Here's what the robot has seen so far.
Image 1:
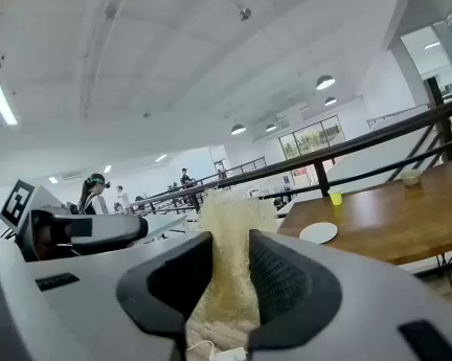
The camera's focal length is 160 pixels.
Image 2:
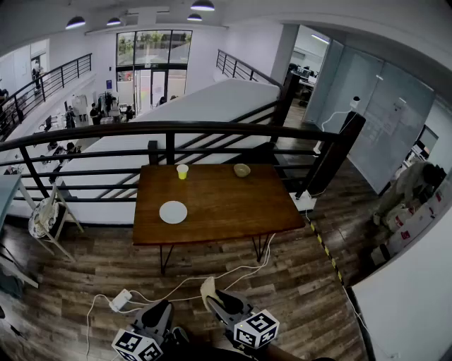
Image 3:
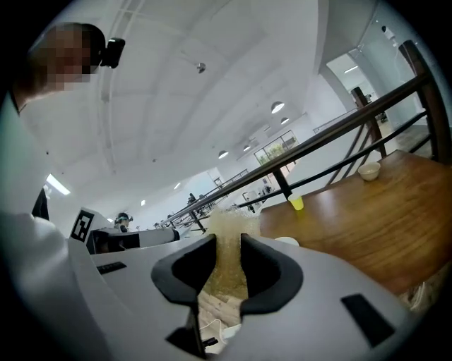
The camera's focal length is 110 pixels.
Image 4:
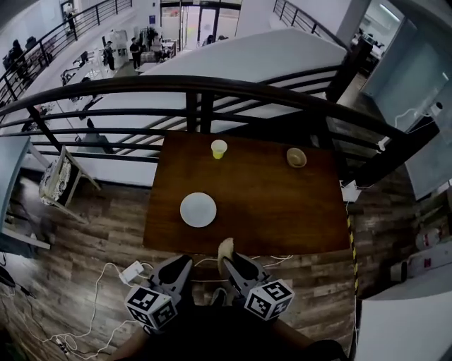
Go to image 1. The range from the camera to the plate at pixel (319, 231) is 64.9 centimetres.
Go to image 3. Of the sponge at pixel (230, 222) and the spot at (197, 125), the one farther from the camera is the spot at (197, 125).
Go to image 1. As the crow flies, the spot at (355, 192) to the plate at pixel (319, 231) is 43.0 centimetres.
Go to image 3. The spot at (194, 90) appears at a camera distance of 255.9 centimetres.
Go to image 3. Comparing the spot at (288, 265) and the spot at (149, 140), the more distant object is the spot at (149, 140).
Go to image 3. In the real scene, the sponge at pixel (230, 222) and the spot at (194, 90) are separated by 383.8 centimetres, point to point.
